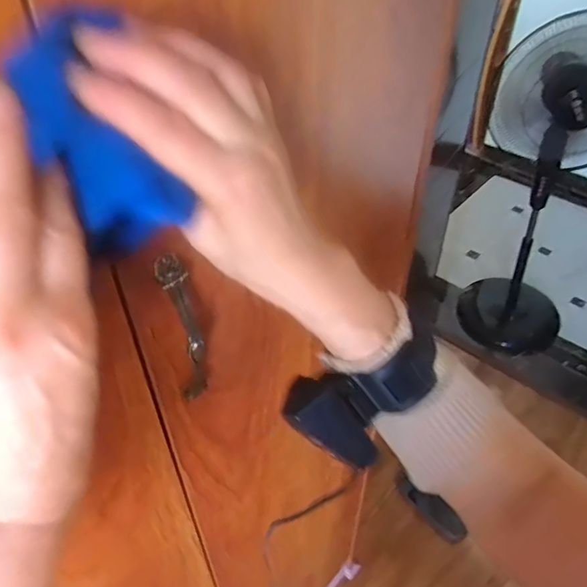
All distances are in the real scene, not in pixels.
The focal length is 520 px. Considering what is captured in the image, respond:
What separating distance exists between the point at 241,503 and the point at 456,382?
374 millimetres

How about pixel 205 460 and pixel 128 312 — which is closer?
pixel 128 312

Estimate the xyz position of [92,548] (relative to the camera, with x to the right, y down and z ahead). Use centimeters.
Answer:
(-15.9, 20.2, 41.4)

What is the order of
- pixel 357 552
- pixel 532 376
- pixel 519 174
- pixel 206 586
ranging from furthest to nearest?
pixel 519 174, pixel 532 376, pixel 357 552, pixel 206 586

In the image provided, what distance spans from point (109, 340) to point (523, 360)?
1.813 metres

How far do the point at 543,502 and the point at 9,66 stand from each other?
354mm

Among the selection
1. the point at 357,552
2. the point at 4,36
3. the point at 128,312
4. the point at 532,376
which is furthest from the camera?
the point at 532,376

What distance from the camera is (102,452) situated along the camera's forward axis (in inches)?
14.56

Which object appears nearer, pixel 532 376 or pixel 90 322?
pixel 90 322

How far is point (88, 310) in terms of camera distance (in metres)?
0.220

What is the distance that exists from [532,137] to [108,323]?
1420 mm

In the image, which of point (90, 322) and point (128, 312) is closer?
point (90, 322)

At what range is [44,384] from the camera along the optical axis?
202mm

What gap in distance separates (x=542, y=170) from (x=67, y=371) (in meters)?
1.732

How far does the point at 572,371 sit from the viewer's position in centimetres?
186.7

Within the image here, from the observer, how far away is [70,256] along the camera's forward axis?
21.9 centimetres

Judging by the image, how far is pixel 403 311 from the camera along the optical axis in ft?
1.053

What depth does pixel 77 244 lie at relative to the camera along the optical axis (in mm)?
224

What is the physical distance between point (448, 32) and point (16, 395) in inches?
17.83

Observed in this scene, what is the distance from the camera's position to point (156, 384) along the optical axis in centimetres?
38.5

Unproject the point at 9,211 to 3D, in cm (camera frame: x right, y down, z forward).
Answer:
(-11.0, -3.2, 20.1)

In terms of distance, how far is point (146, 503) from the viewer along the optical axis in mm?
452

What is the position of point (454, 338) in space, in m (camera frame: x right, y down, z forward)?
(0.624, 0.174, 2.040)
